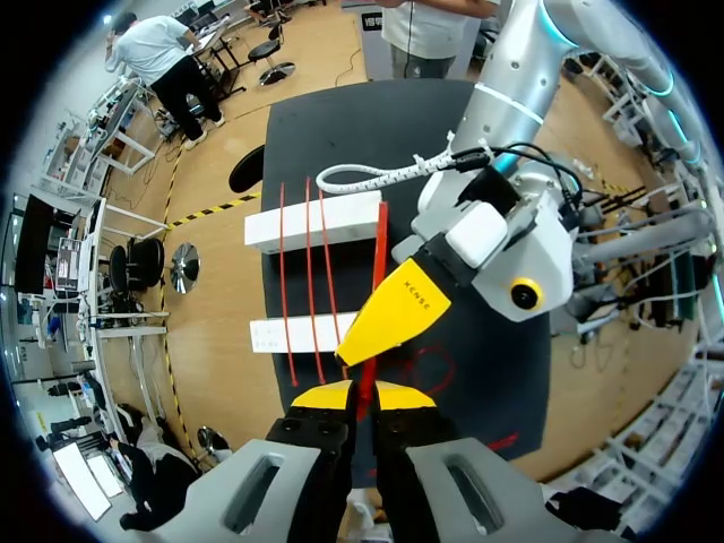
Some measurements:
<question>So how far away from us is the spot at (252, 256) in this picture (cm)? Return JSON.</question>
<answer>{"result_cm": 136.5}</answer>
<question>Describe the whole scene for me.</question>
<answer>A gripper with yellow fingertips reaches over a dark table where thin red strips lie across white blocks, and another white and silver robot arm with a yellow finger comes in from the side. Around the table is a workshop or lab with a tan floor, stools, desks and shelving. A few people are visible in the background.</answer>
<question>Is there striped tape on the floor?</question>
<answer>Yes, there's yellow and black striped tape on it.</answer>
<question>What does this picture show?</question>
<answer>A wrist-camera view of a robot gripper and a second robot arm with a yellow fingertip working with red strips over a dark table in a lab.</answer>
